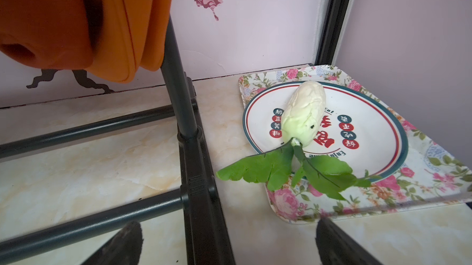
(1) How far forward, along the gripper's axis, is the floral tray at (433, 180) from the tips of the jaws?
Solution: 9.5 centimetres or so.
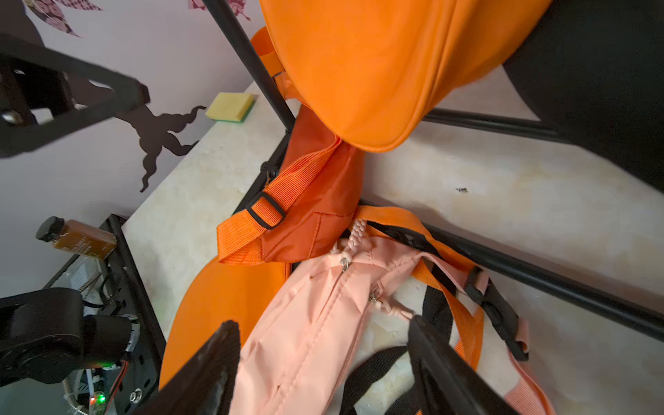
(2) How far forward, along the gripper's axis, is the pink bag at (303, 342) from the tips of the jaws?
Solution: 7.3 centimetres or so.
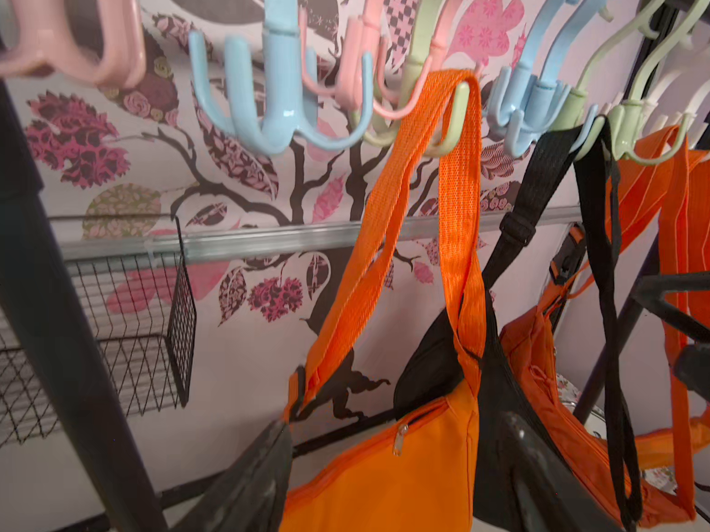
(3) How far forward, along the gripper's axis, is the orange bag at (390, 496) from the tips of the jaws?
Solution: 12.9 centimetres or so.
